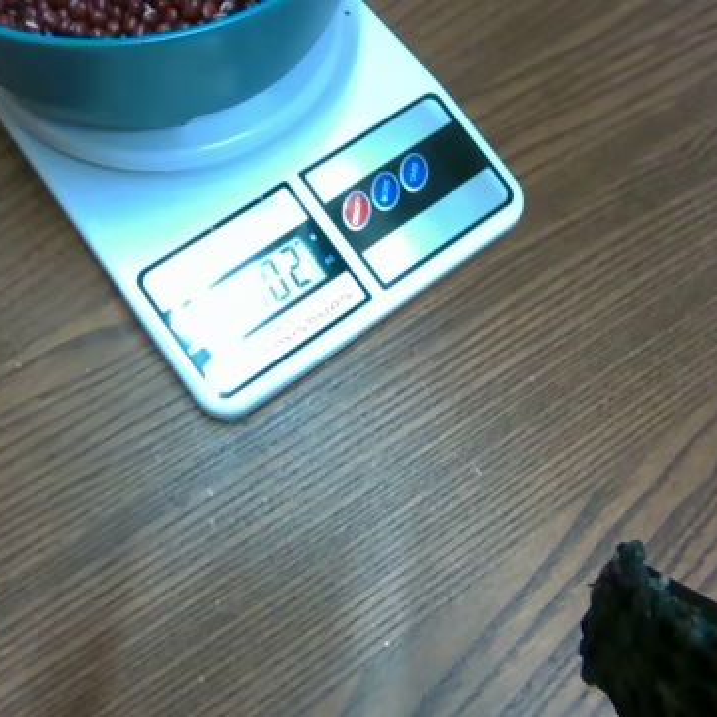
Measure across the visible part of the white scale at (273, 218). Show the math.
True size: about 15.1 cm
Opposite edges: (99, 260), (404, 46)
Apparent size = sqrt((404 - 99)^2 + (260 - 46)^2) = 373 px
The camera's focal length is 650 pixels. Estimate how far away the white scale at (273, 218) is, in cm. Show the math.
Depth = focal length * true size / apparent size = 650 * 15.1 / 373 = 26.3 cm
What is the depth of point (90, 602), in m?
0.221
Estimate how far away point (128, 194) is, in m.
0.243
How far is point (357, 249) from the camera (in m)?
0.244
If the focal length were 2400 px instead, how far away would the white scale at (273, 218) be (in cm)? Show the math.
Depth = focal length * true size / apparent size = 2400 * 15.1 / 373 = 97.2 cm
